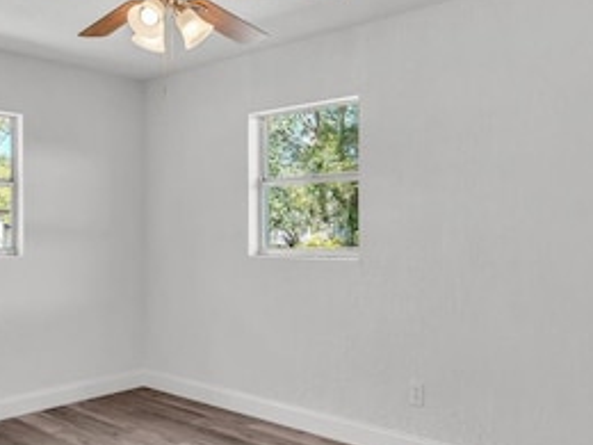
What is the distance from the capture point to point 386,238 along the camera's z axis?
12.0 ft

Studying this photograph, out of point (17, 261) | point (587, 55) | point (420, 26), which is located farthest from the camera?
point (17, 261)

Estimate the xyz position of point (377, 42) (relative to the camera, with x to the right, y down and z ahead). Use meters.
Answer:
(0.47, -1.04, 3.71)

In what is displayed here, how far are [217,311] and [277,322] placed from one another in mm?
572

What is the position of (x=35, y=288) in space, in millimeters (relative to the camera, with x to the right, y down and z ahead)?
(-1824, 465, 4471)

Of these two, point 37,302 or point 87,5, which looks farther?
point 37,302

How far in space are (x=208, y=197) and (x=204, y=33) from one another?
6.92 ft

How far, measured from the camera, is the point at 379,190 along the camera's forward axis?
370cm

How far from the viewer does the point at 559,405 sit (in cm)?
297

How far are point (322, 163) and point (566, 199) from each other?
1.62m

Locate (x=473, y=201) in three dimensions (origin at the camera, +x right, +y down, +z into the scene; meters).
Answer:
(0.91, -0.10, 3.29)

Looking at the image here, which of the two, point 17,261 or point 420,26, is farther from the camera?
point 17,261

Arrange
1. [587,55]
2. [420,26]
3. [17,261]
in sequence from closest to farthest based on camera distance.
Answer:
[587,55], [420,26], [17,261]

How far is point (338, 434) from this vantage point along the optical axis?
12.6 ft

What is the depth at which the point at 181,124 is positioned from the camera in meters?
4.86

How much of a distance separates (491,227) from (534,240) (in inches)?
9.2

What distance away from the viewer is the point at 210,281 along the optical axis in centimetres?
464

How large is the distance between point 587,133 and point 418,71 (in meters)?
0.99

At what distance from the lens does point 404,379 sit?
3554mm

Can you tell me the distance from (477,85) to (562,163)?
1.98 feet

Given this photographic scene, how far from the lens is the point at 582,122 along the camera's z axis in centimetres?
292

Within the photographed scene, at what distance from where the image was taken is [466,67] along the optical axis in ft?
10.9

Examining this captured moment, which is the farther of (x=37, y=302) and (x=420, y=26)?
(x=37, y=302)
